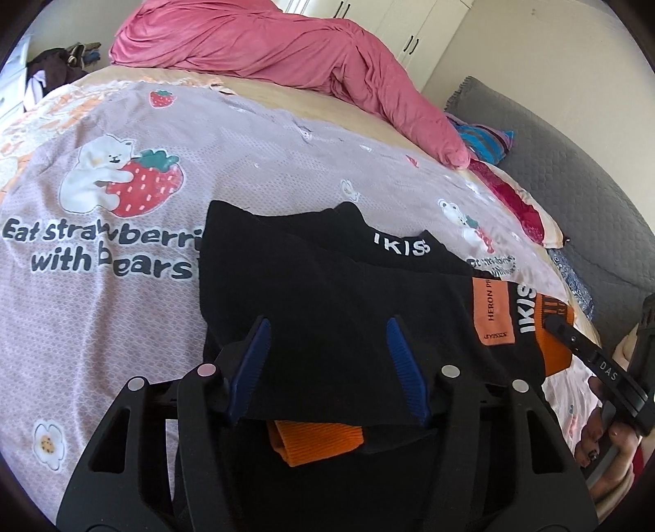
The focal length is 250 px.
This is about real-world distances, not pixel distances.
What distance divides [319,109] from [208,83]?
1.127 ft

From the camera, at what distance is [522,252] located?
0.54 m

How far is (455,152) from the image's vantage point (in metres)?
0.83

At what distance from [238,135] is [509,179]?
4.402 ft

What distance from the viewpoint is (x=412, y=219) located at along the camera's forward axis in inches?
14.18

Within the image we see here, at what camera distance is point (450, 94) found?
192.8 cm

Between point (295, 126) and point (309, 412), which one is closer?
point (309, 412)

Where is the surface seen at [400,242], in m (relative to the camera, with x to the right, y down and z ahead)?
(0.087, -0.022, 0.289)

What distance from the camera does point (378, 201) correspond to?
0.35 m

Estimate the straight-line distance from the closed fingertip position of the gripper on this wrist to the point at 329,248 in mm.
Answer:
112

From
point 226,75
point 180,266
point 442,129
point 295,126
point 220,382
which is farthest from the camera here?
point 442,129

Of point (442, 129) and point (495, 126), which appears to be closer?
point (442, 129)

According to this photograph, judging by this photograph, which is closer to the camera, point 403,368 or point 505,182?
point 403,368

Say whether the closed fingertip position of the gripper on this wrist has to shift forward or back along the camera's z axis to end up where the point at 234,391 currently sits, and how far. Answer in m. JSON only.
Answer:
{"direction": "back", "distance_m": 0.063}

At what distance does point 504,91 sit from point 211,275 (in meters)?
2.40

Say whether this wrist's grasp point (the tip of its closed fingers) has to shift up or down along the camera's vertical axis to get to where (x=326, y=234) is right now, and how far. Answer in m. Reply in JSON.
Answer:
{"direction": "up", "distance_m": 0.060}

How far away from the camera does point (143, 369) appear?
112mm

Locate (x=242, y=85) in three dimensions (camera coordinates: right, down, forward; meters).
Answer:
(-0.266, -0.548, 0.618)

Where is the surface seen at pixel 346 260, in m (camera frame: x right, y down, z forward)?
(0.018, 0.000, 0.232)

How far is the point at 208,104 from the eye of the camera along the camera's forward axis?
0.36 m

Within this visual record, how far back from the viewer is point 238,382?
0.237ft

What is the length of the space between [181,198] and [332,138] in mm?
363

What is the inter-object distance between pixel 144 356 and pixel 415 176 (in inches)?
21.85

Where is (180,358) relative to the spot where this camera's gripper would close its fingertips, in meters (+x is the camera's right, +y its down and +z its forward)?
(-0.092, 0.027, 0.000)

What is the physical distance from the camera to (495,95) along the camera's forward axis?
51.15 inches

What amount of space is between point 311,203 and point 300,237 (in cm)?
7.4

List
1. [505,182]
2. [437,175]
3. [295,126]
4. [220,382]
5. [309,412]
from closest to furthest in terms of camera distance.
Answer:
[220,382]
[309,412]
[295,126]
[437,175]
[505,182]
